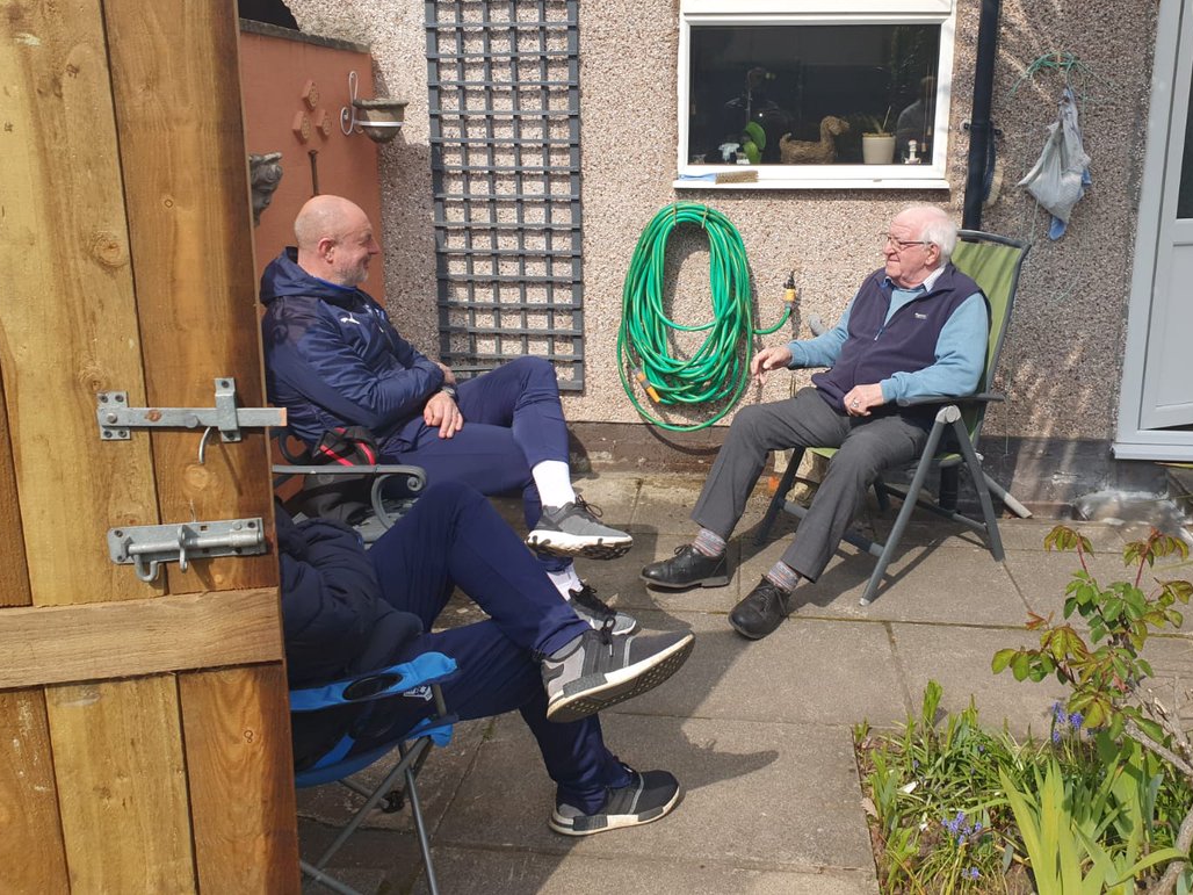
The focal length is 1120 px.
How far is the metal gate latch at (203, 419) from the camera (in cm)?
150.8
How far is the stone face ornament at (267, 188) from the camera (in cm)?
342.0
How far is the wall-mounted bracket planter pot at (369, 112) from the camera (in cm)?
459.0
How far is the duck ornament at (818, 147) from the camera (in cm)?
478.9
